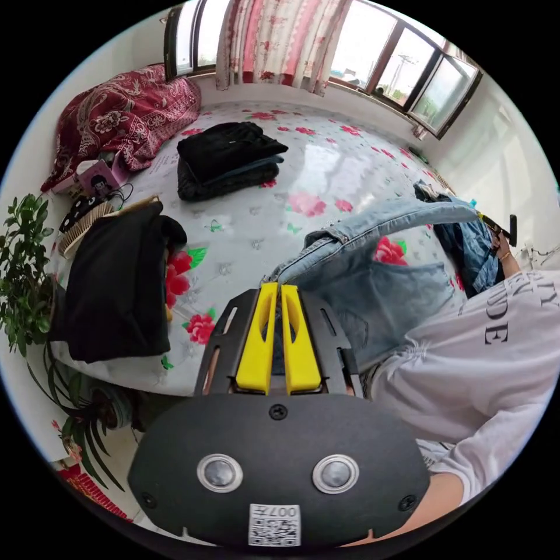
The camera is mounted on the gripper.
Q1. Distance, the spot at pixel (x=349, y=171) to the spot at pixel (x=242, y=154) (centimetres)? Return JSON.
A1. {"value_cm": 72.1}

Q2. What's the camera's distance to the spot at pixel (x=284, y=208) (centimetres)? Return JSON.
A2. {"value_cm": 66.9}

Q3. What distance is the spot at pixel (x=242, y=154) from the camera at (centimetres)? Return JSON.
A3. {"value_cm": 53.2}

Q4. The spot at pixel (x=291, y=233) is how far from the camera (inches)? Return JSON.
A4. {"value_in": 25.0}

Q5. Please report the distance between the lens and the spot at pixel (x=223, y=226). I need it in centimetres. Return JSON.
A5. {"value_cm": 59.4}

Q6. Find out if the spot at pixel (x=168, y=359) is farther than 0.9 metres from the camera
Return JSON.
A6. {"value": false}

